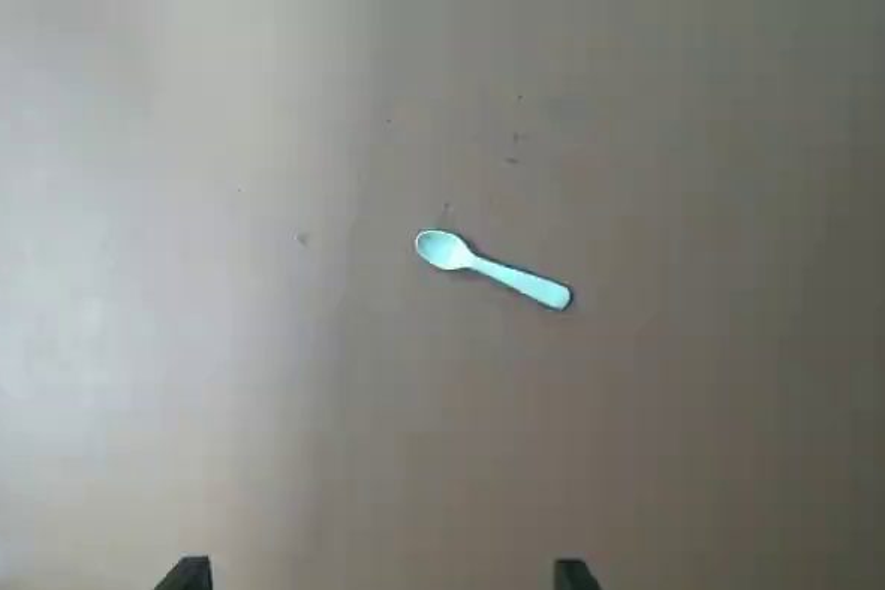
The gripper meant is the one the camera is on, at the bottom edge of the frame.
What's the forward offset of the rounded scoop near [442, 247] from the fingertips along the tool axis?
41.5 cm
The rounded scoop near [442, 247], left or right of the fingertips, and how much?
2.9 cm to the right
